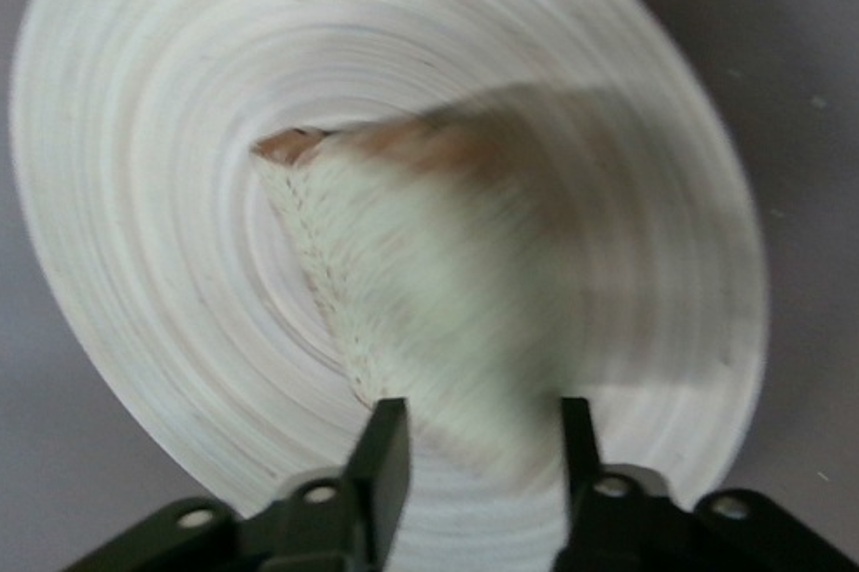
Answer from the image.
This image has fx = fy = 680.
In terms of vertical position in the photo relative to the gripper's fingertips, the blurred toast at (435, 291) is further up.
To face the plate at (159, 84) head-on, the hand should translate 13.1 cm left and 8.9 cm up.
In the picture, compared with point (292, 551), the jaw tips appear higher.
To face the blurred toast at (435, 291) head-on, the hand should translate 1.2 cm left and 3.2 cm up.
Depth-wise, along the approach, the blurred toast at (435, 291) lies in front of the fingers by 1.3 cm.
